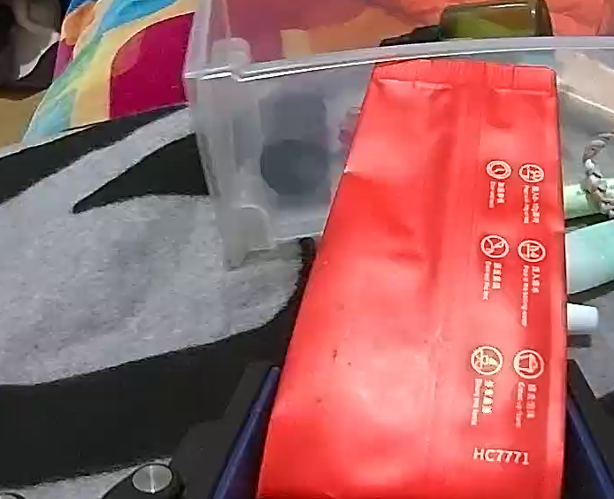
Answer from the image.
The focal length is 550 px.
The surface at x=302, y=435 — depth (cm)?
The camera is 9.2 cm from the surface at x=302, y=435.
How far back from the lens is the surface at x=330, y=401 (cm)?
Maybe 9.5 cm.
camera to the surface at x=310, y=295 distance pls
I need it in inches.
4.3 in or so.
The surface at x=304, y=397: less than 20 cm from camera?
yes
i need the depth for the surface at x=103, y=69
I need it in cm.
The surface at x=103, y=69 sits about 44.5 cm away.
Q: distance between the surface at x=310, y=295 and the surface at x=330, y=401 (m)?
Best guess: 0.023 m.
